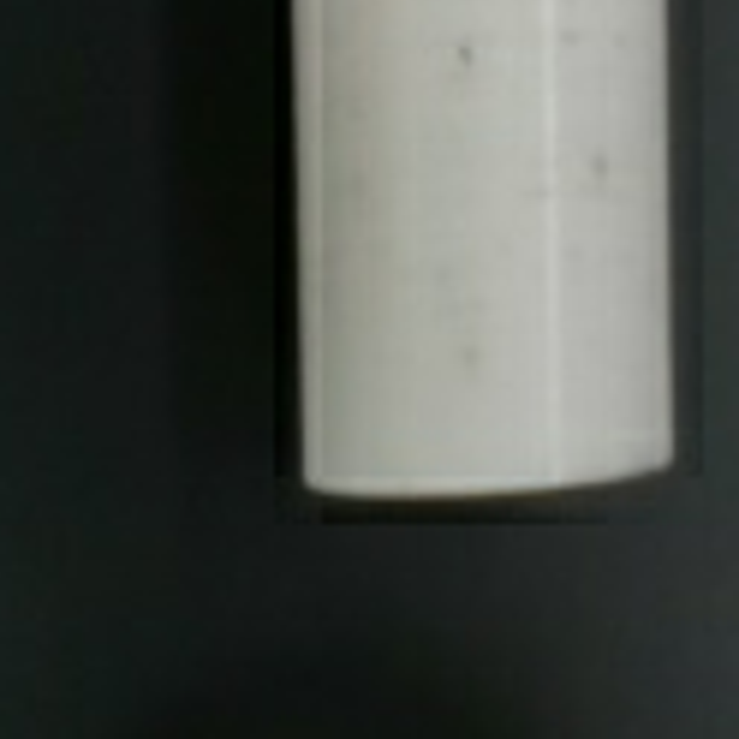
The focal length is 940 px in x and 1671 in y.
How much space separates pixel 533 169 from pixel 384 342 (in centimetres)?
1.7

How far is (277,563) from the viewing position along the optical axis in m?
0.13

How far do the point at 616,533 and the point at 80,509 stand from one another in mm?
75

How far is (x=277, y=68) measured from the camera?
131 millimetres

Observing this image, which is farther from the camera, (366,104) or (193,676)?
(193,676)

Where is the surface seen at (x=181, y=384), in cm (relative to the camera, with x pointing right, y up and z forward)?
(-2.6, -0.1, 13.0)

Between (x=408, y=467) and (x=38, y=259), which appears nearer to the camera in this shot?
(x=408, y=467)

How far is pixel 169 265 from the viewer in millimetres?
130

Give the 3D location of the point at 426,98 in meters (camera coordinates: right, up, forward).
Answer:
(0.006, 0.015, 0.092)

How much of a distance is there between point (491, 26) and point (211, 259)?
53 millimetres

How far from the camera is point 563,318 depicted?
0.09 meters

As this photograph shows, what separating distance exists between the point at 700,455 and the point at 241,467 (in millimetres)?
66

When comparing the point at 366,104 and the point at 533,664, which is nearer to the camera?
the point at 366,104

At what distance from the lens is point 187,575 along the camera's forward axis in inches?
5.10

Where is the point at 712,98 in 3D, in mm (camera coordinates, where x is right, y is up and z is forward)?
(49, 22, 136)

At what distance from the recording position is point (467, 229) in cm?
9.1

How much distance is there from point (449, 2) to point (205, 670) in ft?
0.21

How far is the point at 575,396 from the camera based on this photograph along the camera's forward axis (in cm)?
9.2

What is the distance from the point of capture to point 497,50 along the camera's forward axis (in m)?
0.09

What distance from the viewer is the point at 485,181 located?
9.1 cm
